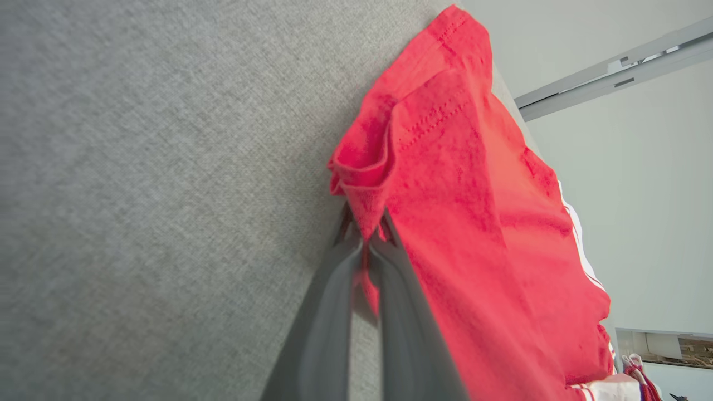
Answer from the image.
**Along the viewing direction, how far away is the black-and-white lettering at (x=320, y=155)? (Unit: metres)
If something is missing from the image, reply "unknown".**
unknown

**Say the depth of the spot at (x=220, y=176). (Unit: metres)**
0.093

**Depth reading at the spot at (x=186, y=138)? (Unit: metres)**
0.088

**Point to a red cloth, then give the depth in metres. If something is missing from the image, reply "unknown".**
(x=473, y=222), 0.146 m

